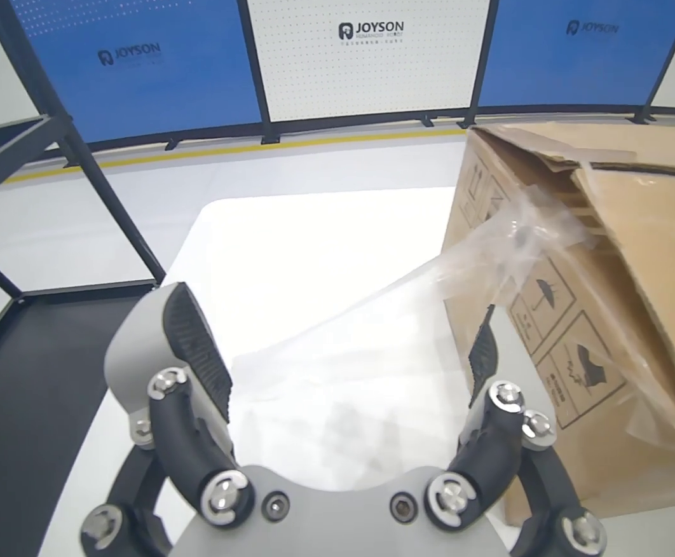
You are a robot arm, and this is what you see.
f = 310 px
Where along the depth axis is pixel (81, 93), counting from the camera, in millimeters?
1924 mm, roughly.
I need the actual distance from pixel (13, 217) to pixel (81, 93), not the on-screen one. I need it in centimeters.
90.5 cm or so.
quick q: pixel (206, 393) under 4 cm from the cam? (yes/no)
no
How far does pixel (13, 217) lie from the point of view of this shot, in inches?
It's 66.9 in away.
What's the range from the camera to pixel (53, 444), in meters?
About 0.424 m from the camera.
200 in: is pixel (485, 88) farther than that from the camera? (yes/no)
no
